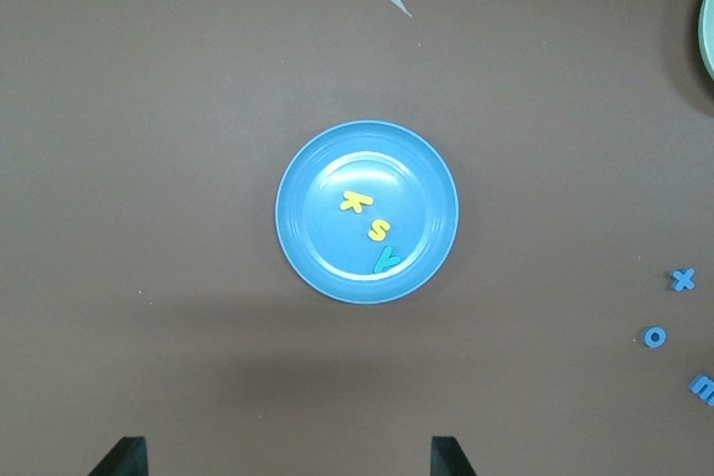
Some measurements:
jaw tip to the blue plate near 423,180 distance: 0.417 metres
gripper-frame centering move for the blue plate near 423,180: right by 0.122 metres / up by 0.124 metres
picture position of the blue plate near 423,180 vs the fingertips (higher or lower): higher
